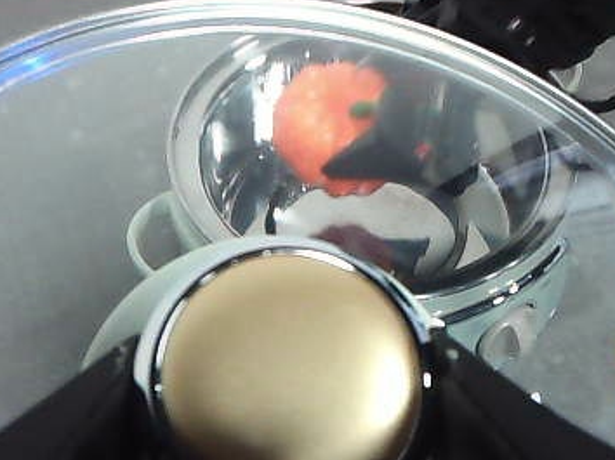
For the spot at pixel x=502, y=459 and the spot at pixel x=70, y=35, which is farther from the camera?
the spot at pixel x=70, y=35
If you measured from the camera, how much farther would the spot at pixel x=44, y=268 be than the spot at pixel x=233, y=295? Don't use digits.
forty-five centimetres
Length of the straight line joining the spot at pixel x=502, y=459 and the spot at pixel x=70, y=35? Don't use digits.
fourteen centimetres
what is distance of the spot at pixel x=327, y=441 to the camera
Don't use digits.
eleven centimetres
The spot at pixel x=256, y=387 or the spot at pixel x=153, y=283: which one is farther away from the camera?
the spot at pixel x=153, y=283
